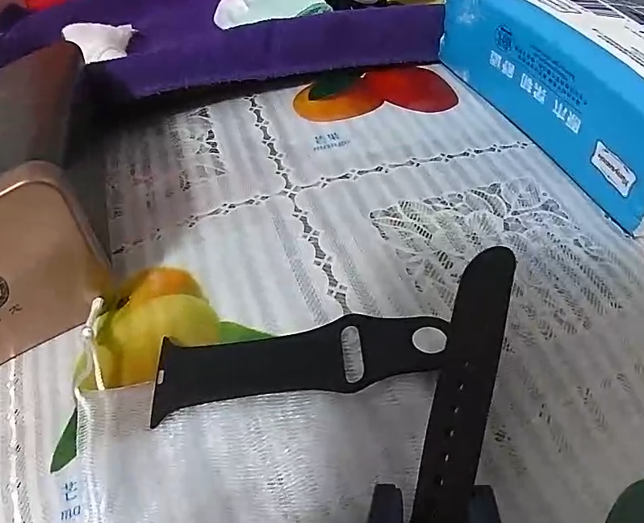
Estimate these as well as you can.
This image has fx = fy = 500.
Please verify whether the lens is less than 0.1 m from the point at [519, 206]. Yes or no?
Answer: no
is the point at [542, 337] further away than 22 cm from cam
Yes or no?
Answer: no
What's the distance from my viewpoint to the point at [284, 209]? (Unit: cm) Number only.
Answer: 19.2
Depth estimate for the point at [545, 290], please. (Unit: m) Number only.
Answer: 0.159
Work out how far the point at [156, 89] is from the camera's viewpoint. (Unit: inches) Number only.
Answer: 8.7
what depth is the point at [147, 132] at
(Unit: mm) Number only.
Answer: 237
